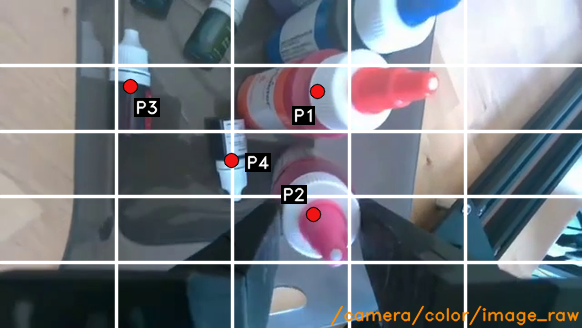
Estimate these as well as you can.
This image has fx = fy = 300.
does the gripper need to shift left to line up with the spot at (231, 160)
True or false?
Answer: True.
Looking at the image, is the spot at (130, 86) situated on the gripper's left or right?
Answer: Left.
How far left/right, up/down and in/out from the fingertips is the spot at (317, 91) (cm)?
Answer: Left by 0.2 centimeters; up by 4.3 centimeters; forward by 0.4 centimeters.
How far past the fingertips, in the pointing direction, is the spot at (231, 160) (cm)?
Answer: 5.6 centimeters.
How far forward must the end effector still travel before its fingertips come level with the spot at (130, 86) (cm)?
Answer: 4.5 centimeters.
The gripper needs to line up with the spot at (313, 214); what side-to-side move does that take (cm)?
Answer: Left by 0.3 centimeters.
